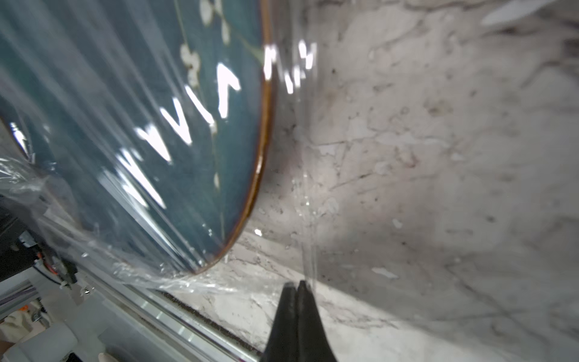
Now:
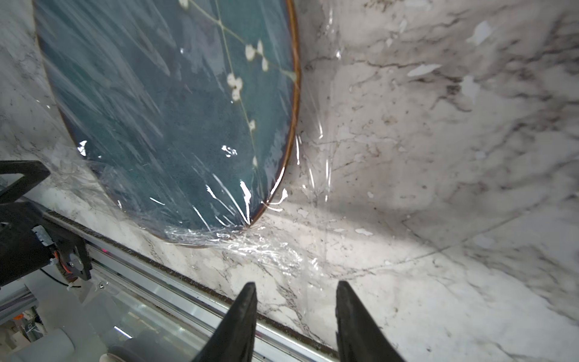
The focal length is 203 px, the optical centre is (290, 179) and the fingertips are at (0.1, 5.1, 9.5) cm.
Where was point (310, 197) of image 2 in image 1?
[306, 219]
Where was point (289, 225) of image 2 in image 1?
[281, 252]
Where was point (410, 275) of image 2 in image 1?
[452, 338]
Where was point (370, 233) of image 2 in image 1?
[394, 276]
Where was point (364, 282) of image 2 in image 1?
[381, 334]
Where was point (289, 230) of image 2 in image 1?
[280, 258]
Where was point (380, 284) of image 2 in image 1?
[404, 341]
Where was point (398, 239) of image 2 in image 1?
[437, 289]
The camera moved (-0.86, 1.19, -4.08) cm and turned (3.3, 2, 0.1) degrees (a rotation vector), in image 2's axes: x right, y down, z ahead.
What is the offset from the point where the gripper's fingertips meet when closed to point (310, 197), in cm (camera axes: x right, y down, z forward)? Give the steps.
In image 1: (306, 219)
Lens distortion: small
Corrected for the turn = (306, 219) rotated by (-3.3, -2, -0.1) degrees = (299, 231)
Shift in y = 231 - 197 = 34 px
Pixels from centre = 231 - 179 = 52 px
Depth = (focal length * move down - pixels from centre * move ahead) / shift = (203 * 1.19 - 52 * (-4.08)) / 34 = (241.57 - (-212.16)) / 34 = 453.73 / 34 = 13.3 cm
Right of the camera = (x - centre x) * depth / focal length = (310 - 290) * 13.3 / 203 = 1.3 cm
Down from the camera = (y - centre y) * depth / focal length = (197 - 179) * 13.3 / 203 = 1.2 cm
From the fingertips = (right, down, depth) - fingertips = (1.3, 1.2, 13.3) - (0.1, 5.1, 9.5) = (1.2, -3.9, 3.8) cm
If I closed now, would that point be between the fingertips? no
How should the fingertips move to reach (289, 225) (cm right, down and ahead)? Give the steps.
In image 1: (281, 252)
Lens distortion: small
Corrected for the turn = (281, 252) rotated by (-3.3, -2, -0.1) degrees = (274, 266)
Shift in y = 266 - 225 = 41 px
Pixels from centre = 266 - 179 = 87 px
Depth = (focal length * move down - pixels from centre * move ahead) / shift = (203 * 1.19 - 87 * (-4.08)) / 41 = (241.57 - (-354.96)) / 41 = 596.53 / 41 = 14.5 cm
Right of the camera ≈ 0.0 cm
Down from the camera ≈ 3.1 cm
From the fingertips = (right, down, depth) - fingertips = (0.0, 3.1, 14.5) - (0.1, 5.1, 9.5) = (-0.1, -2.0, 5.0) cm
If I closed now, would that point be between the fingertips? no
